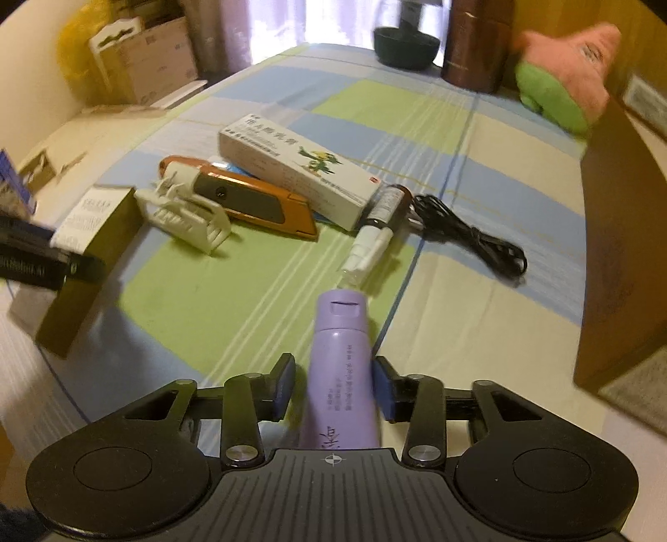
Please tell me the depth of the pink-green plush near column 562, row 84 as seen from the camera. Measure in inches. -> 11.4in
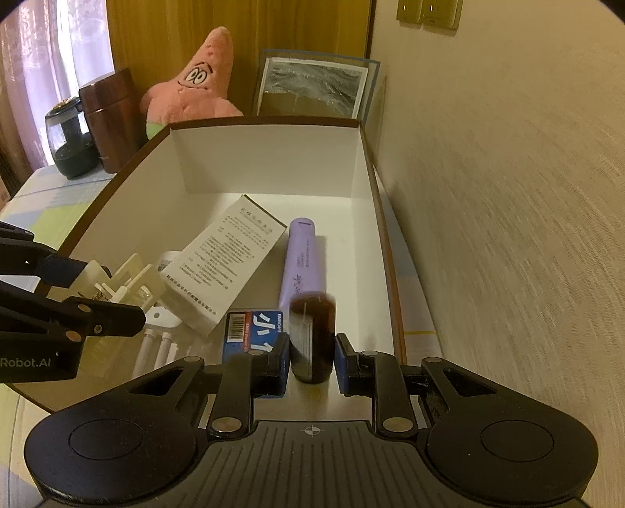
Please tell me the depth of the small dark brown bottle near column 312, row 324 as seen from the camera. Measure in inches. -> 5.2in
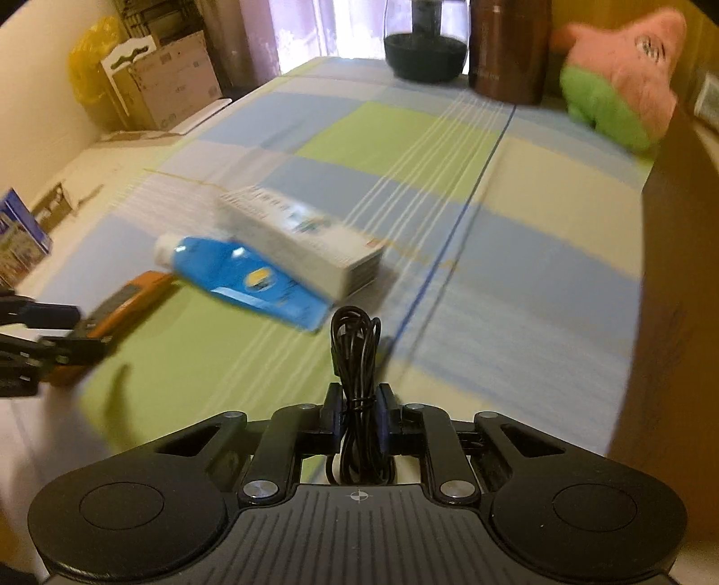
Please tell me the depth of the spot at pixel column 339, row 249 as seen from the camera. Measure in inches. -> 7.4in
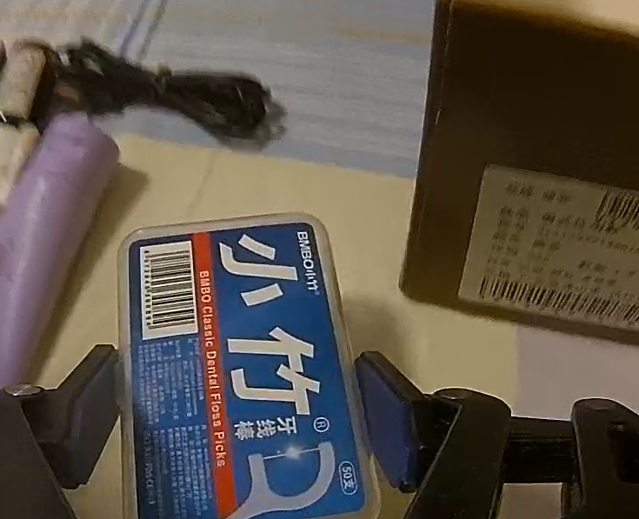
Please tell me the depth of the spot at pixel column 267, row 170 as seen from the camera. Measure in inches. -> 9.4in
